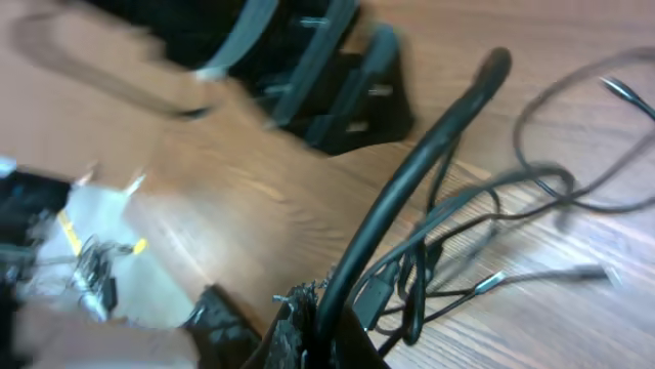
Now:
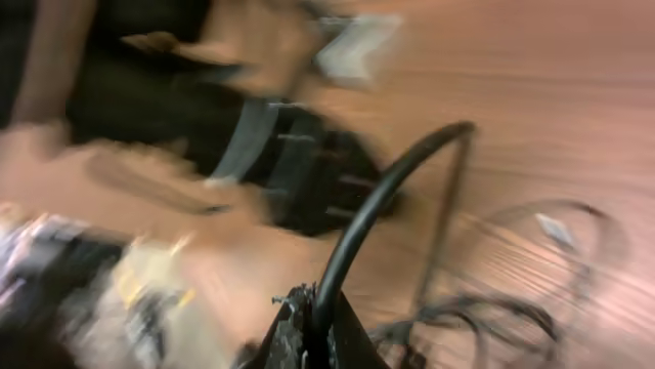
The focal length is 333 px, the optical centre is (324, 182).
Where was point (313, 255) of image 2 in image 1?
[284, 197]
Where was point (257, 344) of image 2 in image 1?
[219, 290]
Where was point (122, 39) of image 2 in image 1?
out of view
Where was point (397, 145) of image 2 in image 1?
hidden
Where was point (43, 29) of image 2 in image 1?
out of view
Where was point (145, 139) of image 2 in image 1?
moved
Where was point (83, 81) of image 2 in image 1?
out of view
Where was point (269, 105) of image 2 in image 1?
out of view
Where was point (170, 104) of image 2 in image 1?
out of view
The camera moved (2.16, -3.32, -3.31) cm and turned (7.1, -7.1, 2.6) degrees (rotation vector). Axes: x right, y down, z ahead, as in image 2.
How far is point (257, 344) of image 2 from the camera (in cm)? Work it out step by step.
In image 1: (219, 290)
Lens distortion: small
Without the rotation = (219, 290) rotated by (-7.1, 7.1, -2.6) degrees = (265, 338)
Parallax in x = 265 - 257 = 8 px, too small to triangulate
Depth ~ 61.3 cm
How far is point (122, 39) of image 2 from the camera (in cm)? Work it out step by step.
In image 1: out of view, so can't triangulate
Depth ~ 15.1 cm
